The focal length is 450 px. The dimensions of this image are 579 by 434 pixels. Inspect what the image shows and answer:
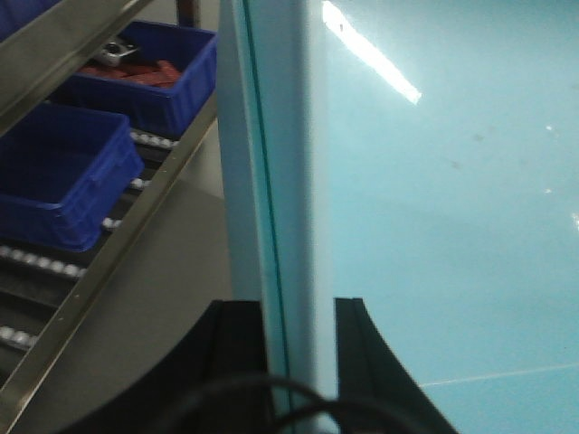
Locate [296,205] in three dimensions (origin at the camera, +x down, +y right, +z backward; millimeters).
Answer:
(2, 3, -92)

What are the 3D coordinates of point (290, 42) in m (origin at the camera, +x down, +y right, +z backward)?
(-0.031, 0.002, -0.091)

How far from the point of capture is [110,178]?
1.034 m

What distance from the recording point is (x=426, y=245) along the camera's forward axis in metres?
0.202

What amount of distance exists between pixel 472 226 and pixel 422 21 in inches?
3.74

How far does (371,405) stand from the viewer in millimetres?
71

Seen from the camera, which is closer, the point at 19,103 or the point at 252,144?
the point at 252,144

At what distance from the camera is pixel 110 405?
0.069 meters

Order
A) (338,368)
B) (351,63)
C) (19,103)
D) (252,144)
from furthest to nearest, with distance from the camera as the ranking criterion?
(19,103) > (351,63) > (252,144) > (338,368)

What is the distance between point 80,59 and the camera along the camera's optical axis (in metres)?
0.712

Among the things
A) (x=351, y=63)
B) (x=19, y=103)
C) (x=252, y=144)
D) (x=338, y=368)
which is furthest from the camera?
(x=19, y=103)

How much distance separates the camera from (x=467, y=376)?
0.215 metres

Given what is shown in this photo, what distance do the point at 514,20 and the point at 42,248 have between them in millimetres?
1104

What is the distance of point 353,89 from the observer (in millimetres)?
185

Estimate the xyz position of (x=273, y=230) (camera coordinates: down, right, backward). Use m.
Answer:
(0.008, -0.001, -0.103)

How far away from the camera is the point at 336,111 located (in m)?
0.187

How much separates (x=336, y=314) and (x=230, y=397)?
0.103 ft

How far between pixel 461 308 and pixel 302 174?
15.5 cm

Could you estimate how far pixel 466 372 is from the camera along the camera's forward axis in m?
0.214

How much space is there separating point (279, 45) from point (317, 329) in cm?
6.1

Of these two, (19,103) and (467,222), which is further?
(19,103)

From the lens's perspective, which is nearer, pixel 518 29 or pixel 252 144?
pixel 252 144

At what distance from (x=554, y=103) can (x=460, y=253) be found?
0.290 ft
